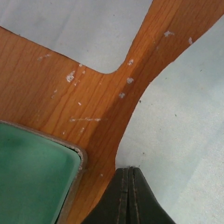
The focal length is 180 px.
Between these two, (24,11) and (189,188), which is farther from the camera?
(24,11)

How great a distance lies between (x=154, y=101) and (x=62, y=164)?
0.250ft

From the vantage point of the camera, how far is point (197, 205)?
0.120 meters

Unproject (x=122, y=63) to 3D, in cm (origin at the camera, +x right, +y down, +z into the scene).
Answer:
(0.8, -3.6, 13.4)

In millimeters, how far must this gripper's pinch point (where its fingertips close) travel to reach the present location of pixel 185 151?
51

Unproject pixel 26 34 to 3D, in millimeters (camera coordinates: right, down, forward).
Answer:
(-65, -58, 142)

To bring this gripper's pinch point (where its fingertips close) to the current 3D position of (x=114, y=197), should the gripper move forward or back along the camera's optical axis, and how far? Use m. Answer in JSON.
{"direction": "back", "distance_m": 0.031}

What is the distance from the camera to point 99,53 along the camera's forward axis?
0.446ft

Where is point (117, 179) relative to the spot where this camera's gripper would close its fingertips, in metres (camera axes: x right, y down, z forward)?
(-0.006, -0.006, -0.018)

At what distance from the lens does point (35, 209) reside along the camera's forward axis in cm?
12.9

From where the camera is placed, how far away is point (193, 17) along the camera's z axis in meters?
0.132

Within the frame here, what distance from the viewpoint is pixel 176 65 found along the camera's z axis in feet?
0.388

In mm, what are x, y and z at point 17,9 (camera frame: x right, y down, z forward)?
(-72, -79, 145)

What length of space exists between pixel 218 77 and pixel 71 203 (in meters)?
0.132

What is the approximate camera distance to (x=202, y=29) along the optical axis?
0.131 m

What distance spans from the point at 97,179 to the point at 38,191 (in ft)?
0.137

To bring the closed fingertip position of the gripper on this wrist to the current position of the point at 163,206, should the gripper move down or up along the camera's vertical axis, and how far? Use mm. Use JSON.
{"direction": "down", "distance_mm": 29}

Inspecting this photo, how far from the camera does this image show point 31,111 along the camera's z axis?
5.39 inches

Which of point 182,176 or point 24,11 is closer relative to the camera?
point 182,176

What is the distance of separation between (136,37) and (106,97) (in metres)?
0.050

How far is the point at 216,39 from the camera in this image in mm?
113

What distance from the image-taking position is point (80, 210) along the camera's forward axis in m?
0.128

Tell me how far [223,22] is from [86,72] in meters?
0.097

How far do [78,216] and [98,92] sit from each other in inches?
3.47
